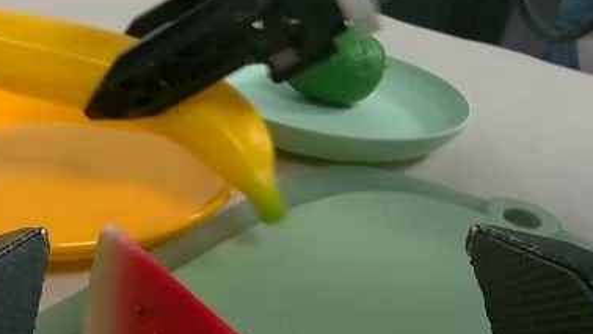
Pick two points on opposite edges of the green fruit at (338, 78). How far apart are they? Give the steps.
True size ≈ 5.6 cm
Edge pixels: (313, 101), (379, 43)
Apparent size = √((379 - 313)² + (101 - 43)²) = 88 px
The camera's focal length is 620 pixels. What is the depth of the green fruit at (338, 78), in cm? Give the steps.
Depth = focal length · true size / apparent size = 620 · 5.6 / 88 = 39.5 cm
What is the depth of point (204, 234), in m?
0.268
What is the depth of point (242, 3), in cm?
20.3
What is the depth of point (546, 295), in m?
0.081
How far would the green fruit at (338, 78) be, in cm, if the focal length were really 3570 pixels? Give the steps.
Depth = focal length · true size / apparent size = 3570 · 5.6 / 88 = 227.2 cm
